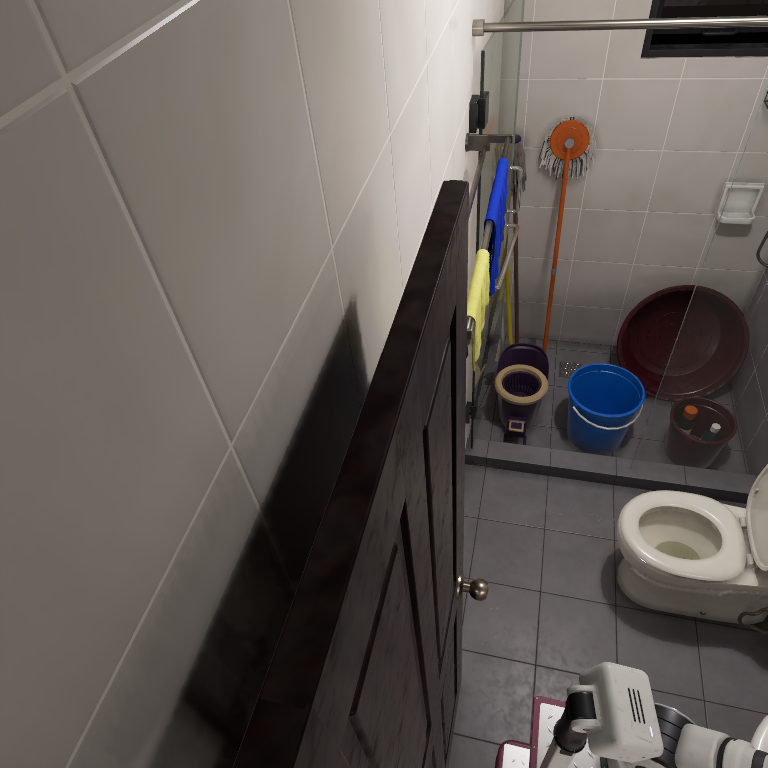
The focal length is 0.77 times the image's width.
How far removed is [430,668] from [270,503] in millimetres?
628

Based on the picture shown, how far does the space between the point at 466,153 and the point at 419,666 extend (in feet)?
4.632

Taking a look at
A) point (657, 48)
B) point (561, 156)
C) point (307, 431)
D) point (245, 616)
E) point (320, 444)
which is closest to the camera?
point (245, 616)

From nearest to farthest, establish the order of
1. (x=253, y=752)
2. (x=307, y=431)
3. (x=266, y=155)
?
(x=253, y=752) → (x=266, y=155) → (x=307, y=431)

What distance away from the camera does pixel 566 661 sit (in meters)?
2.307

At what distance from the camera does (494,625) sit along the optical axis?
2.425m

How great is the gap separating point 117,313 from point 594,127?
8.966 feet

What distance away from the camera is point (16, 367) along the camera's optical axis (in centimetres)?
28.7

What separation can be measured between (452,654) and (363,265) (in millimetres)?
1217

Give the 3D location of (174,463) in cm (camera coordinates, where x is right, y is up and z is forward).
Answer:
(-15.1, -5.7, 43.1)

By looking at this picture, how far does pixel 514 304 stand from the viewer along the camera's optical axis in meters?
3.171

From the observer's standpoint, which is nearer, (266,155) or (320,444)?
(266,155)

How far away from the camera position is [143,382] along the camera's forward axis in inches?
15.15

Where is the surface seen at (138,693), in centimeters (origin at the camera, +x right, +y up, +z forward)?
(-17.2, -21.7, 41.8)

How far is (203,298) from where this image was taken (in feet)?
1.454

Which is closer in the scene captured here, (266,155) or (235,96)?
(235,96)

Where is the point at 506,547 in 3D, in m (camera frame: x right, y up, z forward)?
(0.546, -0.729, 2.655)

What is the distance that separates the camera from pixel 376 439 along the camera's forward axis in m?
0.510

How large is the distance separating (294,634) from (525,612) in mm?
2281

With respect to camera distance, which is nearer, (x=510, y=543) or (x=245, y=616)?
(x=245, y=616)

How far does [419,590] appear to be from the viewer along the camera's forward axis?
79.8 cm

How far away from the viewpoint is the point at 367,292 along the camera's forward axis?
88.2 cm

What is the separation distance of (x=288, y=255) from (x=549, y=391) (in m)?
2.863
